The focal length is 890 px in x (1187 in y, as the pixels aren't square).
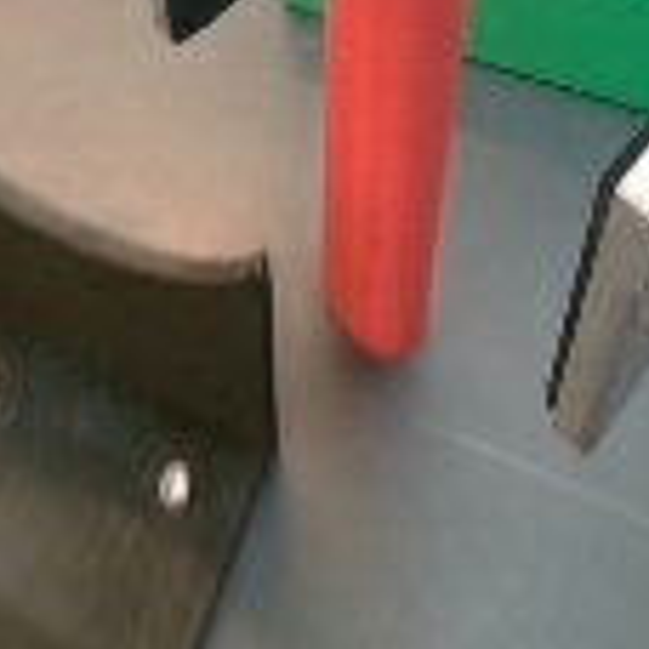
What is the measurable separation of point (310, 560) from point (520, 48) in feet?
0.650

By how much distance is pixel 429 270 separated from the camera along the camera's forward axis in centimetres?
30.3

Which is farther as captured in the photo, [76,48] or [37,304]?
[76,48]

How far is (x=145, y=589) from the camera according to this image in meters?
0.275

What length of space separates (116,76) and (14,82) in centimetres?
4.4

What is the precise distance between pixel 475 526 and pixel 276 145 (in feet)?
0.492

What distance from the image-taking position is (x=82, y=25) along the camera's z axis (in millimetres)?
405

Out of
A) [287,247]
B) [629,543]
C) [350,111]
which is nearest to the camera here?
[350,111]

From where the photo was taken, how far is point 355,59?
24.9 cm

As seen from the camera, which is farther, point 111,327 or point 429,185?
point 111,327

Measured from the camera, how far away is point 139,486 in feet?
0.956

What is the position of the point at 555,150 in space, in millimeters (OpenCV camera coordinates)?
(97, -55, 373)

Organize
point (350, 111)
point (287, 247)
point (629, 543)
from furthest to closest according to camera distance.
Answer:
1. point (287, 247)
2. point (629, 543)
3. point (350, 111)

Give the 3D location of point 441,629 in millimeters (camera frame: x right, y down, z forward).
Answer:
(37, 72, 277)

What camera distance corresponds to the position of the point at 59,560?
27.9 centimetres

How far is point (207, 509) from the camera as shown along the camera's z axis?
28.8cm

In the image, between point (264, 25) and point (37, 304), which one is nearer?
point (37, 304)

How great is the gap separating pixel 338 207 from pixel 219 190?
0.083 metres

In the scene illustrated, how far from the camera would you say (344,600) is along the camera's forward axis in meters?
0.281

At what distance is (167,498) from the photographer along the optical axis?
0.930 ft

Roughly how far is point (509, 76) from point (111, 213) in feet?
0.585

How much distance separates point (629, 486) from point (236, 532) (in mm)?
133

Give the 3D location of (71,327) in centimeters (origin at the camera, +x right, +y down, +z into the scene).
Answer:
(-8.6, 0.1, 30.5)
